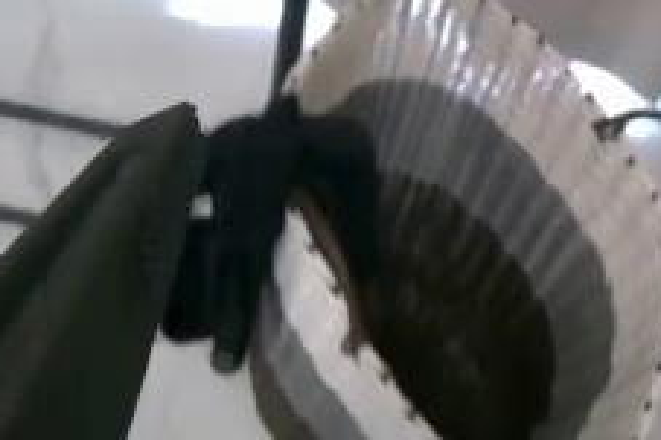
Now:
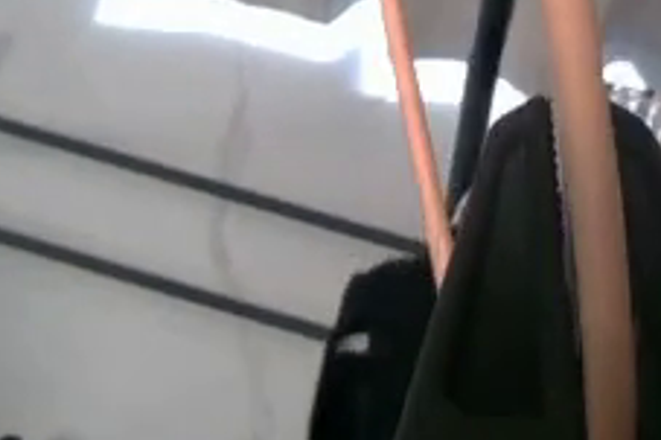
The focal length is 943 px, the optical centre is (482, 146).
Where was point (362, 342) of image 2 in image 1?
[206, 205]
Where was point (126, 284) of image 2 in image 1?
out of view
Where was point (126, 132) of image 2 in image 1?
out of view
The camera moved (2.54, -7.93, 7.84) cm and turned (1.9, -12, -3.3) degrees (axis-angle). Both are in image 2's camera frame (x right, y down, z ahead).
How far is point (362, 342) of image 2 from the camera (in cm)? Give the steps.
In image 1: (206, 205)
Lens distortion: small
Corrected for the turn = (206, 205) rotated by (-1.9, 12, 3.3) degrees = (407, 224)
Shift in y = 224 − 342 = -118 px
Pixels from centre = 224 − 146 = 78 px
Depth = (focal length × move down − pixels from centre × move ahead) ÷ shift = (943 × (-7.93) − 78 × 7.84) ÷ (-118) = (-7477.99 − 611.52) ÷ (-118) = -8089.51 ÷ (-118) = 68.6 cm
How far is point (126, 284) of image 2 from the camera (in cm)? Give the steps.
In image 1: out of view, so can't triangulate
Estimated depth ≈ 112.9 cm
